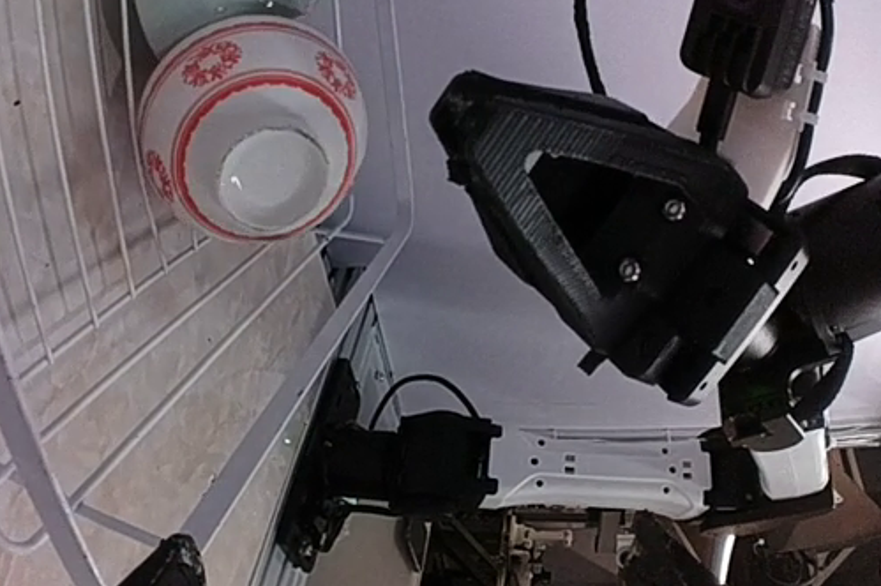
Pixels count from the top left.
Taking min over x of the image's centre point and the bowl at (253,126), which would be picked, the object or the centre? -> the object
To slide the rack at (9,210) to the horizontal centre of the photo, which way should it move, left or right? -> right
